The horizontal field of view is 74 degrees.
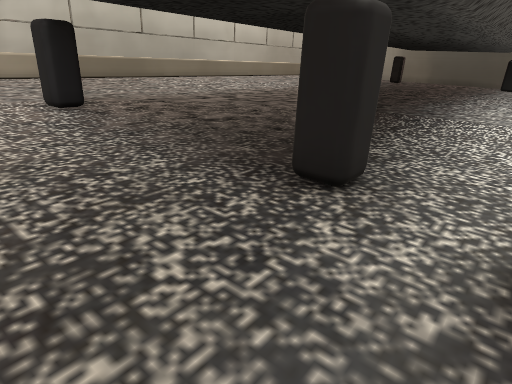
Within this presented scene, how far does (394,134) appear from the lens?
2.115 feet

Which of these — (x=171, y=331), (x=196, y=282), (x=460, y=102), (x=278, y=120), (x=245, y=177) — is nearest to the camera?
(x=171, y=331)

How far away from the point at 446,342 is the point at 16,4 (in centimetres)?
191.9

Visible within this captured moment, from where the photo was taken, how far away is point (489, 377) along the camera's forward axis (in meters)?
0.146

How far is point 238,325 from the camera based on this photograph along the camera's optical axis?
168mm

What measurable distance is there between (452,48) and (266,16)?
4.932ft

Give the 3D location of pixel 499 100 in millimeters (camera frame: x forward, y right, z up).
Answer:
(1458, 1055, 397)

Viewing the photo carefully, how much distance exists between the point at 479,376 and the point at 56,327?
19.4 centimetres

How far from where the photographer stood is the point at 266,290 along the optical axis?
19.4 cm

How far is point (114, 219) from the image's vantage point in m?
0.268

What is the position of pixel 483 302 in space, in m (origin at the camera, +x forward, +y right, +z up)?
(0.193, 0.131, -0.063)

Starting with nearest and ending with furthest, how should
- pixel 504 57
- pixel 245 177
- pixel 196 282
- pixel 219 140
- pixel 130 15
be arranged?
1. pixel 196 282
2. pixel 245 177
3. pixel 219 140
4. pixel 130 15
5. pixel 504 57

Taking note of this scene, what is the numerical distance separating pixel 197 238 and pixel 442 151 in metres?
0.454

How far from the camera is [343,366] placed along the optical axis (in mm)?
148

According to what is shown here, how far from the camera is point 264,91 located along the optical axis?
53.43 inches

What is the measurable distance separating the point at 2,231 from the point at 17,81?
4.421ft

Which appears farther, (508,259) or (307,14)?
(307,14)

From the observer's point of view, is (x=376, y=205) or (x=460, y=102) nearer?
(x=376, y=205)

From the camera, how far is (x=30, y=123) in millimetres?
590

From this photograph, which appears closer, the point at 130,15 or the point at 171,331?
the point at 171,331

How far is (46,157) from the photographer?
411mm

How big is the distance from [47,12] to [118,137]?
146.0 cm

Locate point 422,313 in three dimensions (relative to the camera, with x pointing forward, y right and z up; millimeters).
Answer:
(182, 90, -66)
